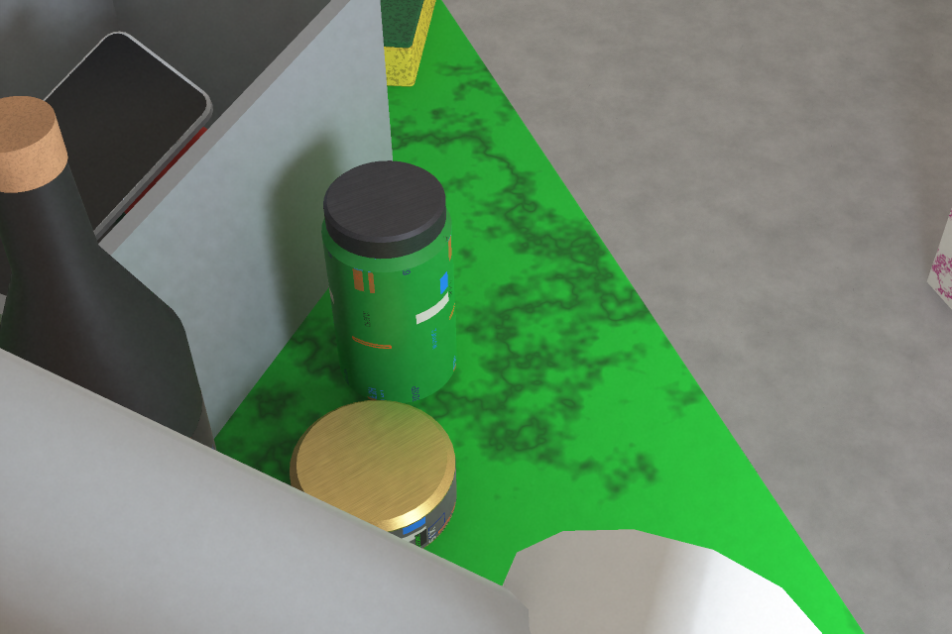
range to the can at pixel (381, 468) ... 65.9 cm.
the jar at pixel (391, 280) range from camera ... 65.5 cm.
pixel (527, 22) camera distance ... 256.9 cm.
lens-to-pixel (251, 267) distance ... 69.8 cm.
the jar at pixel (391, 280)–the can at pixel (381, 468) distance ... 9.5 cm.
